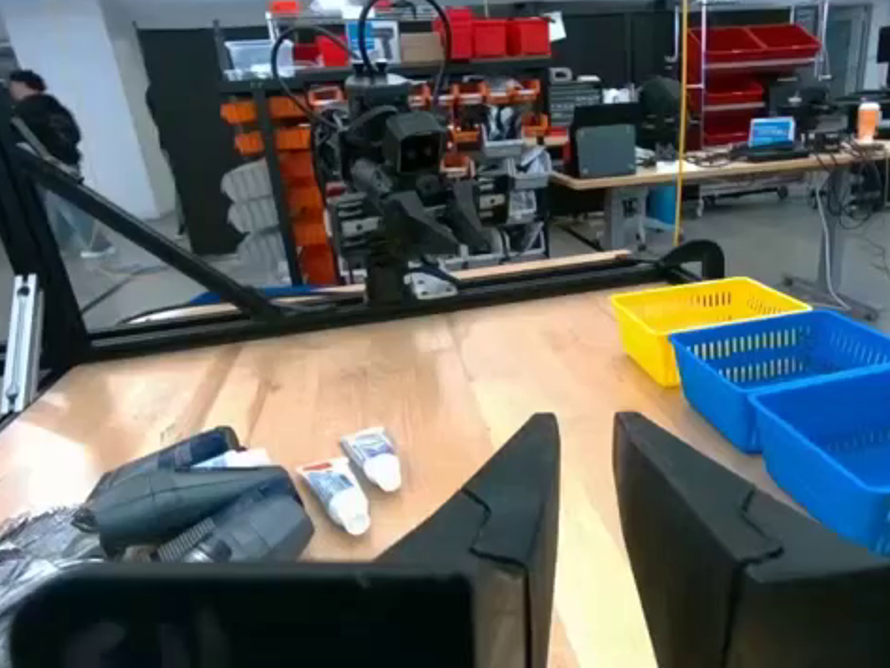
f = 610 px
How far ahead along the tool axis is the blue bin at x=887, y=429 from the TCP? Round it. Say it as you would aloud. Twenty-seven centimetres
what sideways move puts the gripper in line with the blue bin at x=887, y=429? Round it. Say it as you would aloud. Right twenty-four centimetres
